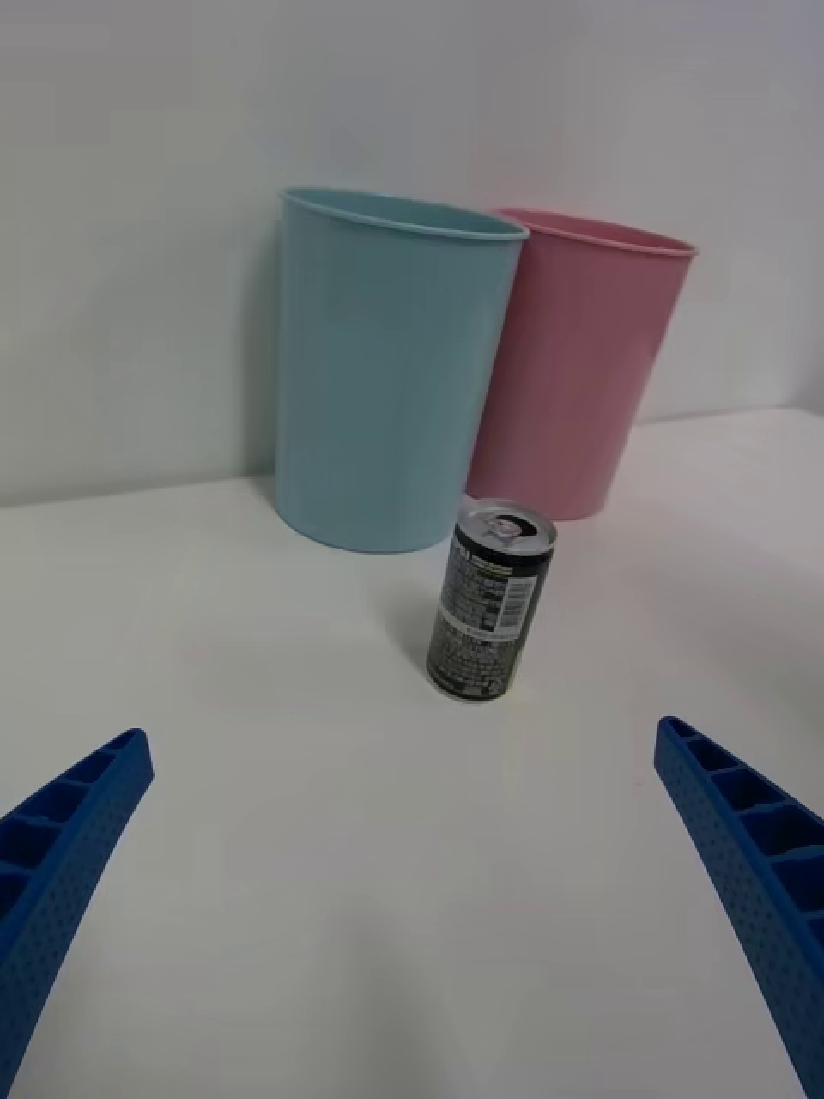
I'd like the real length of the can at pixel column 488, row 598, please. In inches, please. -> 4.4 inches.
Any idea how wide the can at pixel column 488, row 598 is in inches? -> 1.9 inches.
